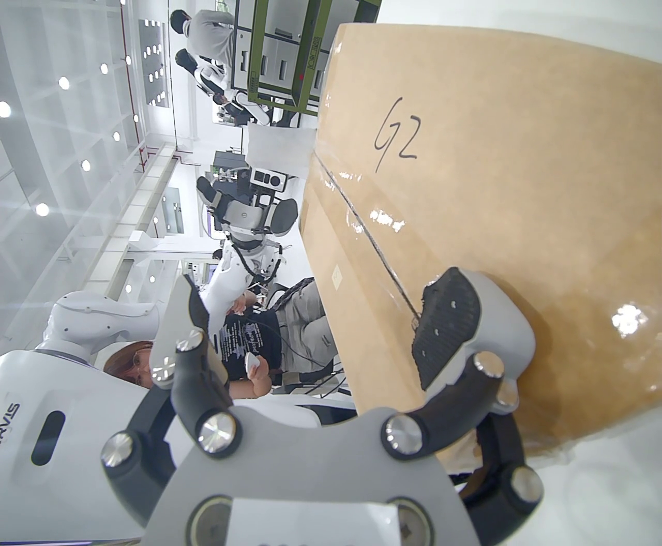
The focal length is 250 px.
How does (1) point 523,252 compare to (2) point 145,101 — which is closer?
(1) point 523,252

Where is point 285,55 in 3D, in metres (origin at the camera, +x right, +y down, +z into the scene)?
(-0.253, -1.399, 1.561)

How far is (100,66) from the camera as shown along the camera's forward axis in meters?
4.26

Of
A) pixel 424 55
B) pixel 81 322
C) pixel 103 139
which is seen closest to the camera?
pixel 424 55

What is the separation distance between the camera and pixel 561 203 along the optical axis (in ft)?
0.22

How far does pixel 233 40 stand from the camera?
5.008 feet

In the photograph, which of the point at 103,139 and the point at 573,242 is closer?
the point at 573,242

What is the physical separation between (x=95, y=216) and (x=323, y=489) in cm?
638.2

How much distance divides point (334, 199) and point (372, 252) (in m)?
0.09

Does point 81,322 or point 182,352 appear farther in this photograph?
point 81,322

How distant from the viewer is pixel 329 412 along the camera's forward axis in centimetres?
59.3

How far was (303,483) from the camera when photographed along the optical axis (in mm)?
48

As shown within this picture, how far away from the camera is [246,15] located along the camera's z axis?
1.39 m

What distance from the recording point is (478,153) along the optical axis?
93 millimetres

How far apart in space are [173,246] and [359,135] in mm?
6338

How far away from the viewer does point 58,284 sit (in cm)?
372.7

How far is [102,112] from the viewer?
4.52 m

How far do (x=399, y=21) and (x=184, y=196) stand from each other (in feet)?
21.97

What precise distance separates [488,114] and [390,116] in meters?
0.07

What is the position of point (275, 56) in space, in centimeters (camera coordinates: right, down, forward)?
(-31.7, -139.1, 155.9)

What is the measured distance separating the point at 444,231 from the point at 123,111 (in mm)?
7536

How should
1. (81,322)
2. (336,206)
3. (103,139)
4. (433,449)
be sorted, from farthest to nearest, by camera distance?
1. (103,139)
2. (81,322)
3. (336,206)
4. (433,449)

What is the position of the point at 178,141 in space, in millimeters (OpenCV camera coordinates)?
(-3605, -3089, 5933)
